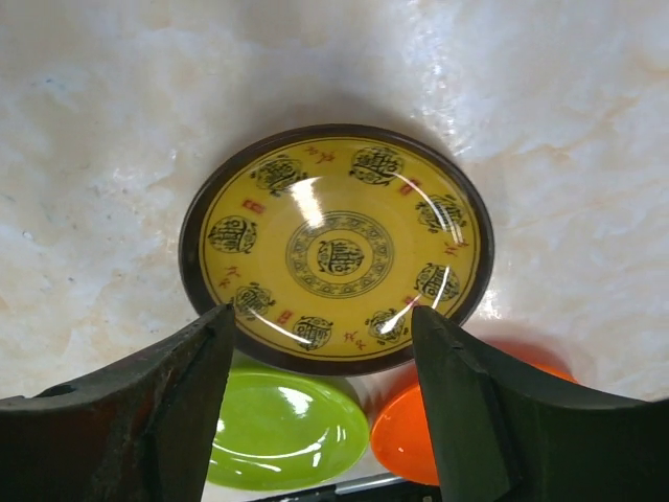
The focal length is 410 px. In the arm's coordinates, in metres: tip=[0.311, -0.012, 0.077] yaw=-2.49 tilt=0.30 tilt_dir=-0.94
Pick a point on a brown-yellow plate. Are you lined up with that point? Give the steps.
Brown-yellow plate: at (337, 251)
Where the gripper would land: (325, 226)
Gap right in the picture ~ 0.006 m
Gap up in the picture ~ -0.015 m
Picture right, in the arm's axes = (cos(yaw), sin(yaw)) = (cos(-2.49), sin(-2.49)) = (-0.795, -0.606)
Picture up, in the arm's axes = (-sin(yaw), cos(yaw)) = (0.606, -0.795)
Move = gap right * picture right + gap up * picture up = 0.006 * (-0.795, -0.606) + (-0.015) * (0.606, -0.795) = (-0.014, 0.008) m
Target = tip + move = (0.311, -0.012) + (-0.014, 0.008) = (0.297, -0.004) m
Length of the move = sqrt((-0.014)**2 + 0.008**2) = 0.016 m
Lined up (within 0.02 m)? 0.016 < 0.02, so yes
